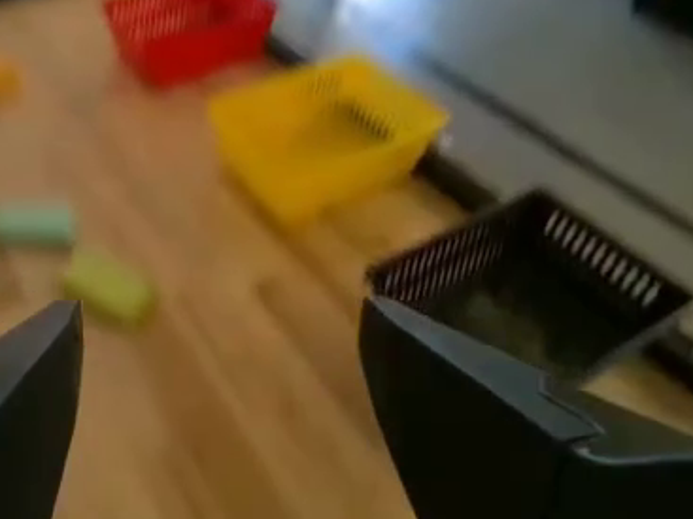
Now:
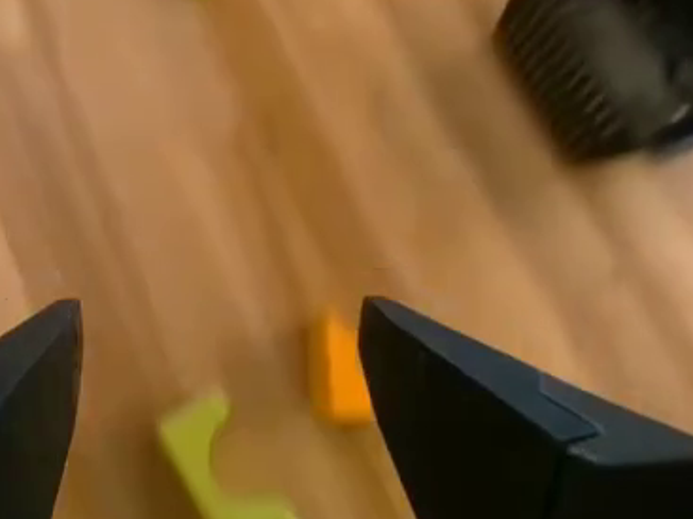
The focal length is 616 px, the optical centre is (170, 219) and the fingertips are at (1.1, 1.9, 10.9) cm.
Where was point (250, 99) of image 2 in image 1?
[175, 413]
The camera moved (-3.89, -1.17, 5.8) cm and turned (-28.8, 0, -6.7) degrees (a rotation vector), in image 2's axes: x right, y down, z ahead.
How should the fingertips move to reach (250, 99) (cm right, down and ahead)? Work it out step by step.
Match in image 1: (175, 413)
Lens distortion: small
With the camera's turn undone = (175, 413) rotated by (28.8, 0, 6.7) degrees = (171, 96)
Parallax in x = 171 − 250 = -79 px
Pixels from centre = 171 − 170 = 1 px
Depth = (focal length × move right − pixels from centre × move ahead) / parallax = (616 × (-3.89) − 1 × 5.8) / (-79) = (-2396.24 − 5.8) / (-79) = -2402.04 / (-79) = 30.4 cm
Right of the camera = (x − centre x) × depth / focal length = (250 − 170) × 30.4 / 616 = 3.9 cm
Down from the camera = (y − centre y) × depth / focal length = (99 − 219) × 30.4 / 616 = -5.9 cm
From the fingertips = (right, down, depth) − fingertips = (3.9, -5.9, 30.4) − (1.1, 1.9, 10.9) = (2.8, -7.8, 19.5) cm
Between the fingers? no
